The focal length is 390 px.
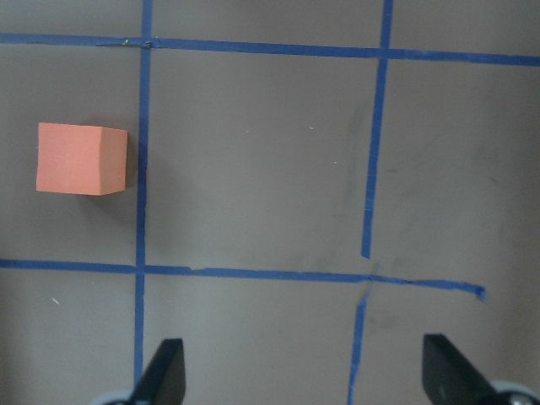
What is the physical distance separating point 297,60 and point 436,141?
0.168 meters

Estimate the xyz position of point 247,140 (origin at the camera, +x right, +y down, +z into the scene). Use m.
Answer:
(-0.025, -0.067, 0.410)

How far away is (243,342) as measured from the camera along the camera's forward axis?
1.440 feet

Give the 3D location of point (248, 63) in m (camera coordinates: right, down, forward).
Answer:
(-0.023, -0.144, 0.401)

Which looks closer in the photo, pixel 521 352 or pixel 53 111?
pixel 53 111

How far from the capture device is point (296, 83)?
1.322 feet

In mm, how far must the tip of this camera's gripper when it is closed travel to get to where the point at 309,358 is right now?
305

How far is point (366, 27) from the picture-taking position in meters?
0.396

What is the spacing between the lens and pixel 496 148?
411 mm

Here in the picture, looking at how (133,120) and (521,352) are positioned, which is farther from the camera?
(521,352)

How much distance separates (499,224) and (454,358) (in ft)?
1.158

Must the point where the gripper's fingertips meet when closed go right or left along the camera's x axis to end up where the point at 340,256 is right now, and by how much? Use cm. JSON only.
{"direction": "right", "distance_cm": 6.3}

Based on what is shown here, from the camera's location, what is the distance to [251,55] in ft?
1.310

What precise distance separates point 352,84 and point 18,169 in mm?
363

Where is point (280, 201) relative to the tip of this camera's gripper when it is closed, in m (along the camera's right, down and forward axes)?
(-0.002, -0.061, 0.258)

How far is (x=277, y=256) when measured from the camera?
42.7 centimetres

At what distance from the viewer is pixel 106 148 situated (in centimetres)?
36.4

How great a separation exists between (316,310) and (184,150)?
225 millimetres

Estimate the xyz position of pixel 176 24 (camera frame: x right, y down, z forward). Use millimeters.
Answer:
(-95, -182, 396)

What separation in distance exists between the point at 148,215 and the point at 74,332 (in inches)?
6.26

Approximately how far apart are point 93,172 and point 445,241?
0.363m

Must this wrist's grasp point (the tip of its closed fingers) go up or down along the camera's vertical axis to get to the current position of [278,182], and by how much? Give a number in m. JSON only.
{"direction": "up", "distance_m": 0.081}

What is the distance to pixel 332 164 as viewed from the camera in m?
0.414

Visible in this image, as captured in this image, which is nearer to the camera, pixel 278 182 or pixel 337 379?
pixel 278 182

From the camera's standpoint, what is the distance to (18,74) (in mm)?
402
